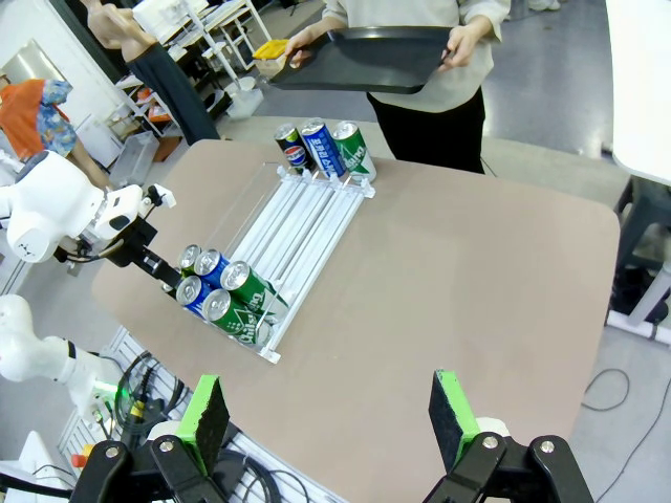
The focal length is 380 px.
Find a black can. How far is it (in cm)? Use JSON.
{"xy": [287, 136], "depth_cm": 76.2}
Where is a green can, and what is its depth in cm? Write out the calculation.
Location: (350, 144)
Edges: (341, 158), (366, 147)
Size in the image = √((366 − 341)² + (158 − 147)²) = 27 px
True size ≈ 5.2 cm
Depth = focal length × true size / size in the image = 380 × 5.2 / 27 = 73.2 cm
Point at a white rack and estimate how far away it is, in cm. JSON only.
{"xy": [291, 238], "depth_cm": 75.3}
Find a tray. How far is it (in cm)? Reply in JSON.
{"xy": [392, 58], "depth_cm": 67.0}
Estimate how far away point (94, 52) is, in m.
3.081
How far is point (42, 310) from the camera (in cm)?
275.7
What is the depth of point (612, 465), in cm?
94.8
